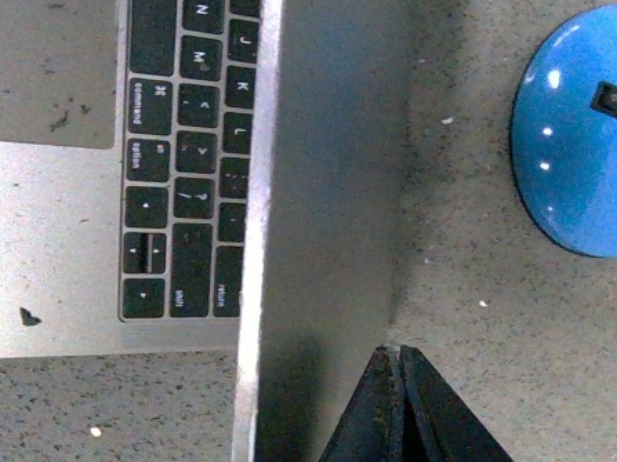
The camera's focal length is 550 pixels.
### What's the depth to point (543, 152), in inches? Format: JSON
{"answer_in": 10.9}

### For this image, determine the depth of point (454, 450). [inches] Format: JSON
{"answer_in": 2.7}

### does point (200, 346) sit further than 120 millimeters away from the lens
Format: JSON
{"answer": true}

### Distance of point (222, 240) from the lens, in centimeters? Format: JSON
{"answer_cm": 23.8}

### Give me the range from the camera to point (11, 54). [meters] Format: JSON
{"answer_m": 0.210}

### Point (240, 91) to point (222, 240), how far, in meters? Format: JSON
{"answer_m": 0.064}

